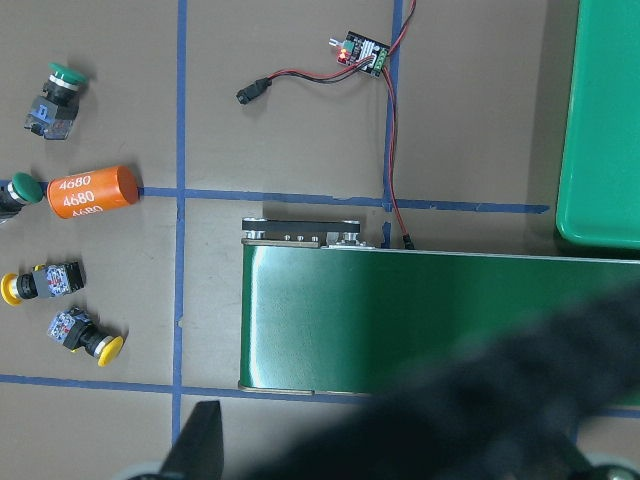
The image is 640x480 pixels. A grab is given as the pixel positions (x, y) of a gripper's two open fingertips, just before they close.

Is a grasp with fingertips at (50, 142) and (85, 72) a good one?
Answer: Yes

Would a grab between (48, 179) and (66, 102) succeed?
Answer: No

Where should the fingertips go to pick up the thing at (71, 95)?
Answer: [[49, 142], [77, 68]]

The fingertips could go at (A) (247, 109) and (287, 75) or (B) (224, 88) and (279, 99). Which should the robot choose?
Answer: B

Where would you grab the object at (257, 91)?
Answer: [[246, 78], [264, 105]]

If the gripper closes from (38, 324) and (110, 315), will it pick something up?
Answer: Yes

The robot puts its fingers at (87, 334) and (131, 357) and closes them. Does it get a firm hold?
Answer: No

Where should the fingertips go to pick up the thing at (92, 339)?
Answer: [[78, 354], [99, 313]]

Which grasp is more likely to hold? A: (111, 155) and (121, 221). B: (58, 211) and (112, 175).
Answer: A

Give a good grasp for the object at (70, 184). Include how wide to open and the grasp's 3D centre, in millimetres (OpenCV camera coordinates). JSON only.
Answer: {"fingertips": [[91, 164], [105, 220]], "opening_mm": 65, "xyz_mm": [-256, -56, 529]}

